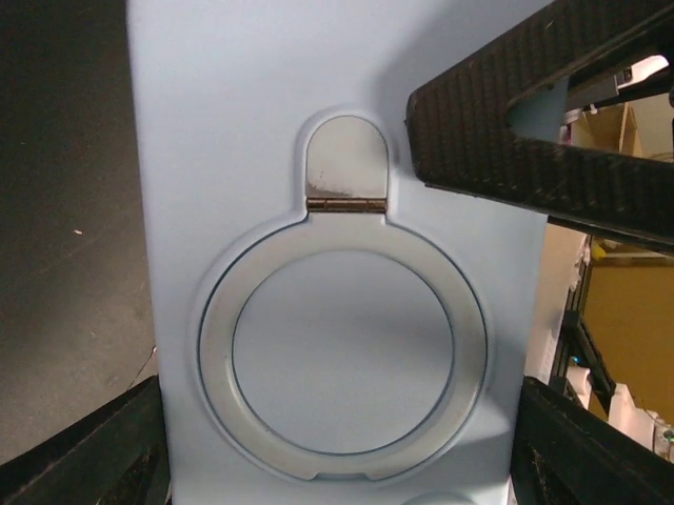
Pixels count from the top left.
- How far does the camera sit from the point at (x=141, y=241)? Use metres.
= 0.211
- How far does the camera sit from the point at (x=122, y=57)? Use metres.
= 0.205
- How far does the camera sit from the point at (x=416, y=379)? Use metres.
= 0.080
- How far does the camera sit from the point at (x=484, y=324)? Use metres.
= 0.078
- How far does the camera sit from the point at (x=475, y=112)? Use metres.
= 0.064
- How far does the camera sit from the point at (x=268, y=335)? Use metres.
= 0.078
